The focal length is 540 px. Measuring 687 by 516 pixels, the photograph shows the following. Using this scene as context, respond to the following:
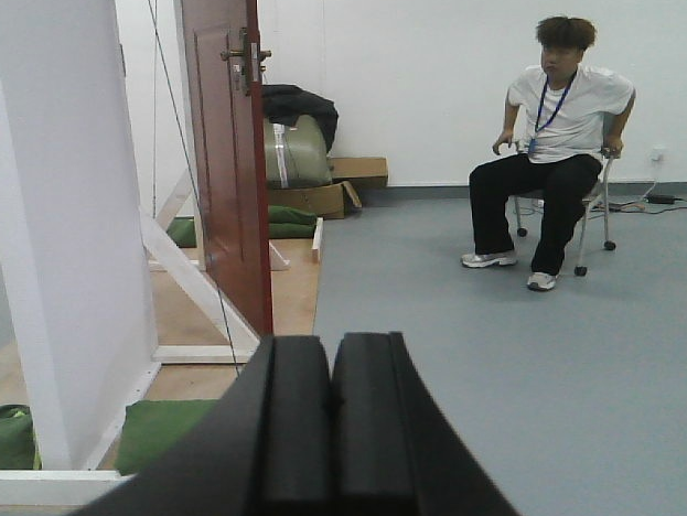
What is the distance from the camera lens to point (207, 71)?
2283 mm

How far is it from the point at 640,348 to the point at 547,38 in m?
1.311

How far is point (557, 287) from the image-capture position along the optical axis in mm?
2643

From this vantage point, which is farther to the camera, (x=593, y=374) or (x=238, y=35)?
(x=593, y=374)

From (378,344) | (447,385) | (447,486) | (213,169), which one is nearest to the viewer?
(447,486)

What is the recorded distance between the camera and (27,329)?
1.245m

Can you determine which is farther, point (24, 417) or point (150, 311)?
point (150, 311)

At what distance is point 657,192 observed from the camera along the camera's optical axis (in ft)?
14.210

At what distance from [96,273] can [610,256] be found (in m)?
2.620

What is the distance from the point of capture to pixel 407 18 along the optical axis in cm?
389.9

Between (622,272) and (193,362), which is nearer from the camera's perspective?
(193,362)

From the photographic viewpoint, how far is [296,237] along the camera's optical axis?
3380mm

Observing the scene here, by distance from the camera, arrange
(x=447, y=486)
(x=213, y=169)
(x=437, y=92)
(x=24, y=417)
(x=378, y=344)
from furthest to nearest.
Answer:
(x=437, y=92)
(x=213, y=169)
(x=24, y=417)
(x=378, y=344)
(x=447, y=486)

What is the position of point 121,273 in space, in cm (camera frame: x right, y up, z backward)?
(-68.4, -4.9, -168.4)

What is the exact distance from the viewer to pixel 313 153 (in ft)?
12.264

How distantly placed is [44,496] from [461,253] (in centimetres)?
235.6

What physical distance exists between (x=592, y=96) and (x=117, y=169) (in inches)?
80.92

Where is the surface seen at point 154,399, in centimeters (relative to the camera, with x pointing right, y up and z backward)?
(-60.1, -45.1, -176.3)

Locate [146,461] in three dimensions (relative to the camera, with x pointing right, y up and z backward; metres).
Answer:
(-0.457, -0.471, -1.289)

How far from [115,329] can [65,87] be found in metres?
0.702

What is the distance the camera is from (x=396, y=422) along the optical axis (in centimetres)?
8.7

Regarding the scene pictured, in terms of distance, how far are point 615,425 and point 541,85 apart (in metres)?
1.605

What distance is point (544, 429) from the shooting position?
5.352 feet
